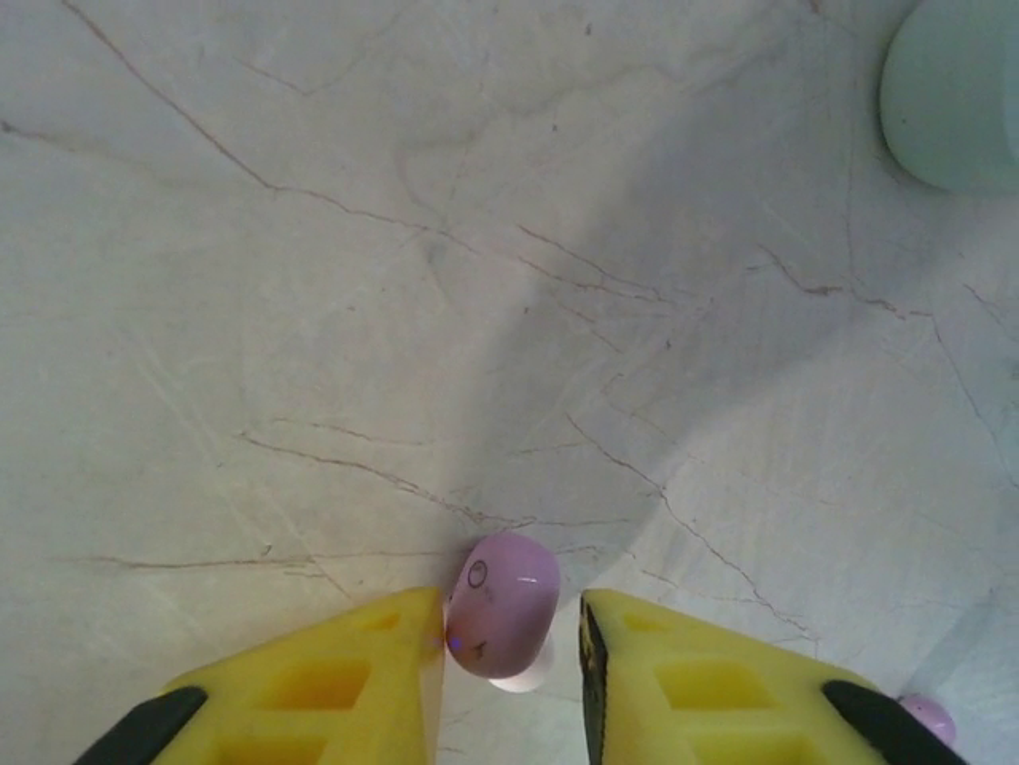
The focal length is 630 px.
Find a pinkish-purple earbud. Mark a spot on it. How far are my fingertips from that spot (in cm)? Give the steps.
Where the fingertips would meet: pixel (512, 620), depth ≈ 9.3 cm
Pinkish-purple earbud: pixel (505, 612), depth ≈ 8.8 cm
Ahead = object depth − fingertip depth = 8.8 − 9.3 = -0.5 cm
Right of the fingertips ≈ -0.1 cm
Down from the fingertips ≈ -0.3 cm
Distance = √(ahead² + right² + down²) = √((-0.5)² + (-0.1)² + (-0.3)²) = 0.6 cm
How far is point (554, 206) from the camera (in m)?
0.096
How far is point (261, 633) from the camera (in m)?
0.086
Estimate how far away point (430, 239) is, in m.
0.087
